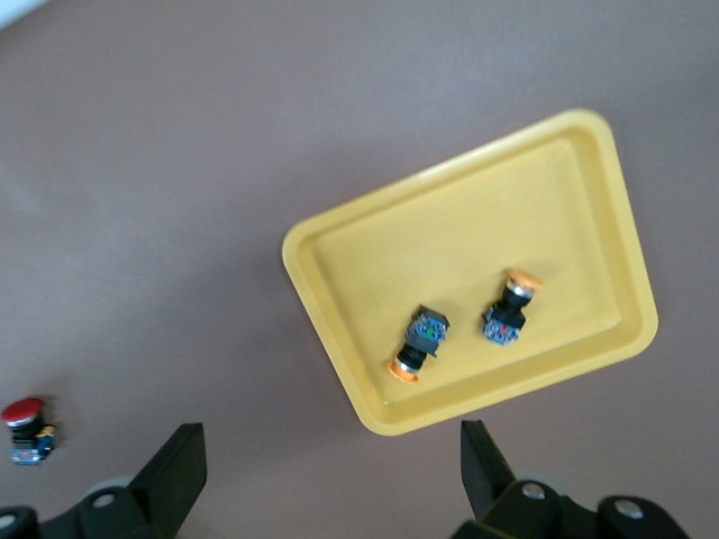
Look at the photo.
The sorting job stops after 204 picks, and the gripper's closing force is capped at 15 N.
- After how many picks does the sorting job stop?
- The sorting job stops after 204 picks.
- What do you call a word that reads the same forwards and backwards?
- A palindrome
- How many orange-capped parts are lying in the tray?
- Two parts
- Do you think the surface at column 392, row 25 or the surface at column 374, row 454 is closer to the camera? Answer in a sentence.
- Between the surface at column 374, row 454 and the surface at column 392, row 25, the nearer to the camera turns out to be the surface at column 392, row 25.
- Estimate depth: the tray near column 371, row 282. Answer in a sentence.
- The tray near column 371, row 282 lies at roughly 47.2 centimeters from the camera.
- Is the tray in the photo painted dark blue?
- No, the tray is yellow.
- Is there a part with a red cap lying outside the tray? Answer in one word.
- Yes
